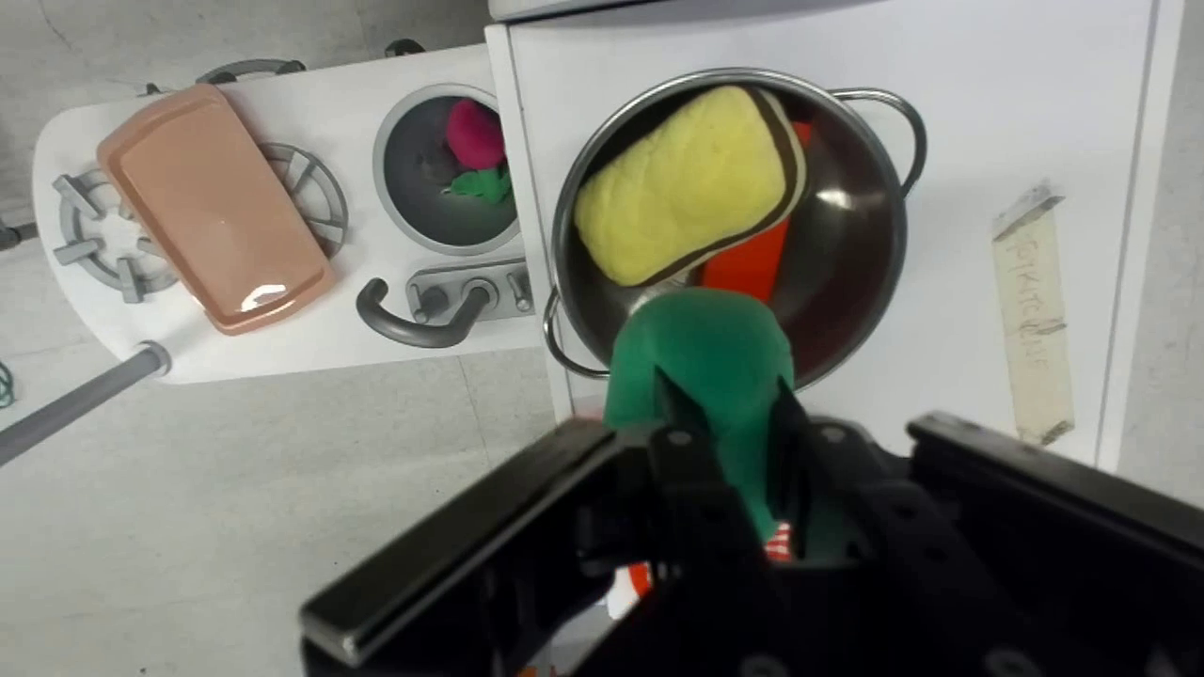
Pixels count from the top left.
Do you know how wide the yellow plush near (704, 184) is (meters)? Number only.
0.047
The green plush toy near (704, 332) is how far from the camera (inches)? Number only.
6.2
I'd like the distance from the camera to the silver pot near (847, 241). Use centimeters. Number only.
24.7
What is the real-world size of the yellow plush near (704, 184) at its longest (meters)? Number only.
0.083
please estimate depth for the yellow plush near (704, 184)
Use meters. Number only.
0.226
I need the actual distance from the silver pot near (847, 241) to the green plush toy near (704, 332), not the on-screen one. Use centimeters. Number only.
11.5
